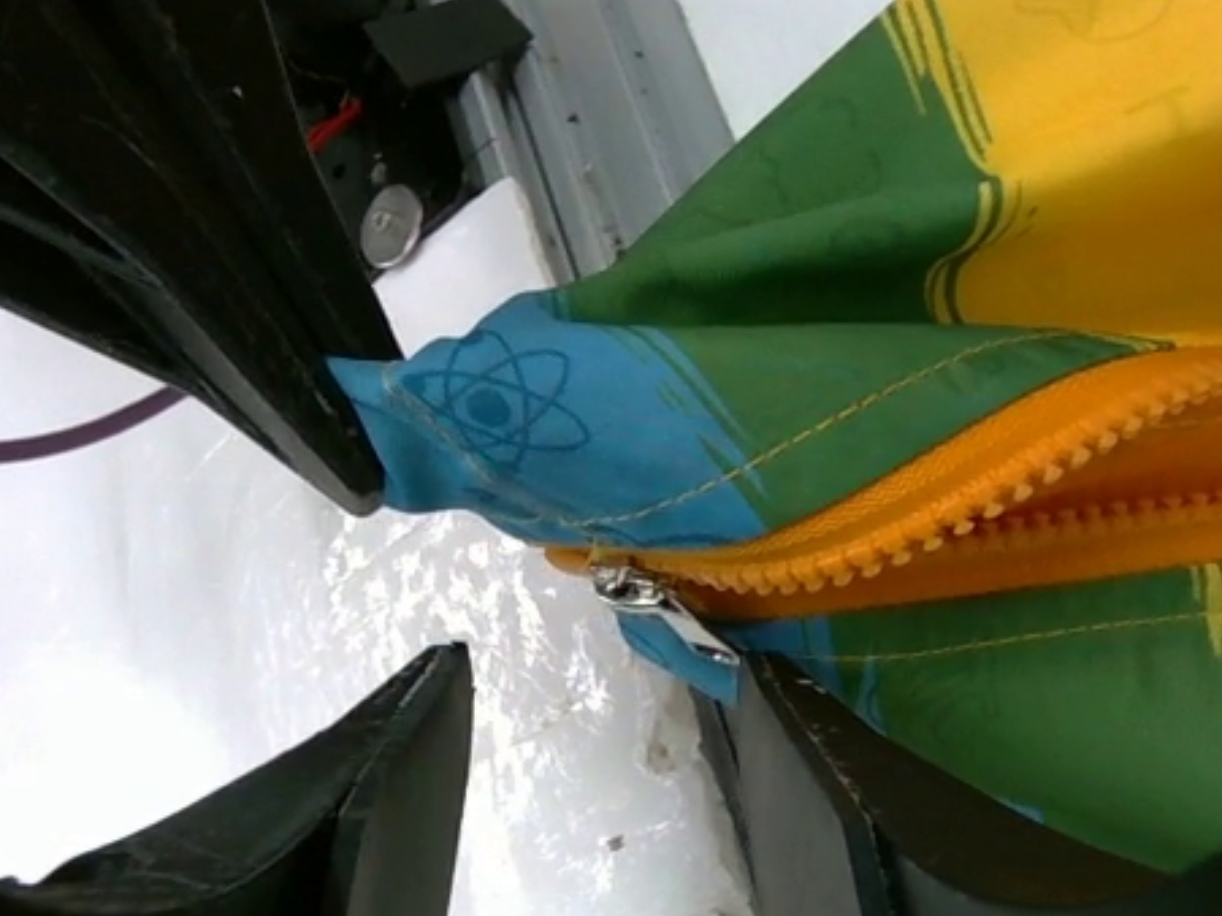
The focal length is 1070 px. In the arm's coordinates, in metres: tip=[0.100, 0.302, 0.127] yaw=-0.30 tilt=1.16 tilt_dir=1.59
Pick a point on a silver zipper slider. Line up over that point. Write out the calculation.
Silver zipper slider: pixel (651, 602)
Going straight down, the gripper lands at: (925, 698)
Error right in the picture ≈ 0.011 m (as if seen from straight overhead; perspective puts the point's pixel left of the landing spot)
Error up in the picture ≈ 0.009 m
Picture right, in the arm's axes = (cos(yaw), sin(yaw)) = (cos(-0.30), sin(-0.30)) = (0.955, -0.296)
Picture up, in the arm's axes = (-sin(yaw), cos(yaw)) = (0.296, 0.955)
Move = error right × picture right + error up × picture up = 0.011 × (0.955, -0.296) + 0.009 × (0.296, 0.955) = (0.013, 0.005) m
Goal = tip + move = (0.100, 0.302) + (0.013, 0.005) = (0.113, 0.307) m
Length of the move = √(0.013² + 0.005²) = 0.014 m
Lined up to begin with (within 0.02 m)? 0.014 < 0.02, so yes
